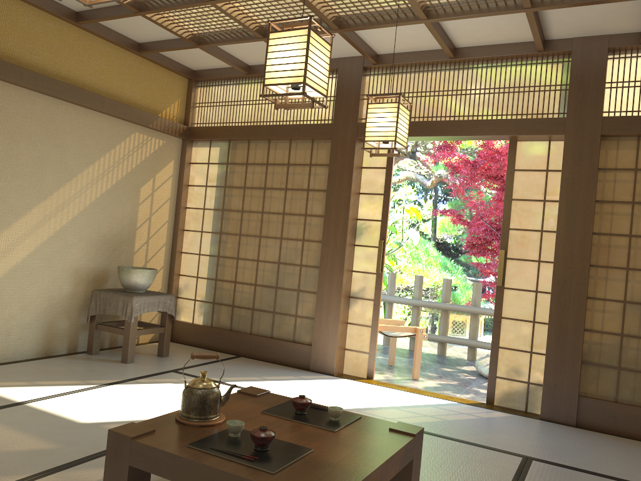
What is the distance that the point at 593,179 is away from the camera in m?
4.23

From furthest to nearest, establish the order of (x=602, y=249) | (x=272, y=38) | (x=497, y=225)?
1. (x=497, y=225)
2. (x=602, y=249)
3. (x=272, y=38)

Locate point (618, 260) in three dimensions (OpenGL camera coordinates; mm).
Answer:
(2258, -154, -4202)

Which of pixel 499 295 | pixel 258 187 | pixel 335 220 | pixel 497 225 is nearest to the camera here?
pixel 499 295

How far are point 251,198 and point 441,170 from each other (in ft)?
20.2

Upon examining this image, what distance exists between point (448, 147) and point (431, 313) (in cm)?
390

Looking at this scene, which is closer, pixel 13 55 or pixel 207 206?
pixel 13 55

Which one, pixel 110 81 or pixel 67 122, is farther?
pixel 110 81

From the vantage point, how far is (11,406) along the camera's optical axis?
343cm

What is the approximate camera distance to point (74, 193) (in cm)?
498

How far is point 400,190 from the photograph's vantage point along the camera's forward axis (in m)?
11.1

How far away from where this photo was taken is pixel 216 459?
2.04 m

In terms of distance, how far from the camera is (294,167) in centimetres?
557

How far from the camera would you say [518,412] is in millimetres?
4478

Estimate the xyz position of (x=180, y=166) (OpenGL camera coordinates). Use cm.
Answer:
(-155, 81, -614)

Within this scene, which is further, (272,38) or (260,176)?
(260,176)

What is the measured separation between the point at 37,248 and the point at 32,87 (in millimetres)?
1323

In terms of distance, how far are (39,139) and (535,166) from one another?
4147mm

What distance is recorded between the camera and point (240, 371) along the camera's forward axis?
494cm

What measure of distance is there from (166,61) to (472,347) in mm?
5043

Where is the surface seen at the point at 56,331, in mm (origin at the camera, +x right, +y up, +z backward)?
(-2343, -803, -4929)

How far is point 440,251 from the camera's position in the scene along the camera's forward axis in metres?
10.9

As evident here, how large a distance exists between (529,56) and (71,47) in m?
3.90
